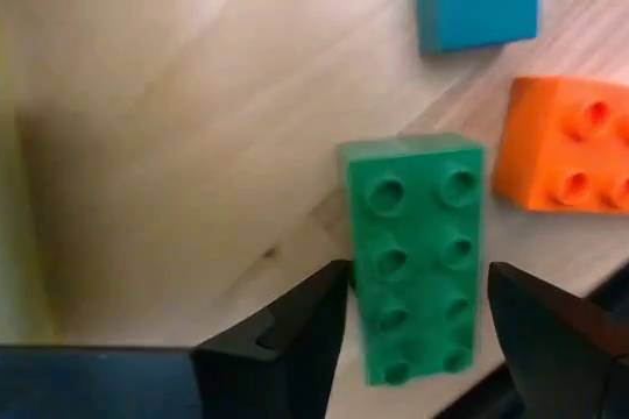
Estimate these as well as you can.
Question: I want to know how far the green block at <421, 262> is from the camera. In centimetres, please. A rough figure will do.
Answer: Roughly 9 centimetres from the viewpoint.

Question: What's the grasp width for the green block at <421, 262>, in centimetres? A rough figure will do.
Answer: Around 3 centimetres across.

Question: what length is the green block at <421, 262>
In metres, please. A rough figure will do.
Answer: close to 0.07 metres

